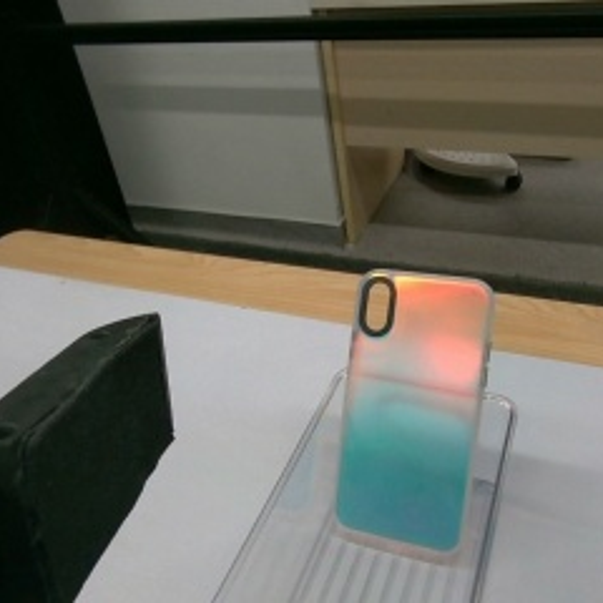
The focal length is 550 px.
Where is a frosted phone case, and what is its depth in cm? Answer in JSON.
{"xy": [420, 350], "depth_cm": 28.5}
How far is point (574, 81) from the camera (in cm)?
123.9
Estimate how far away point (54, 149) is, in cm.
146.2
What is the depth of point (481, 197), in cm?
192.4
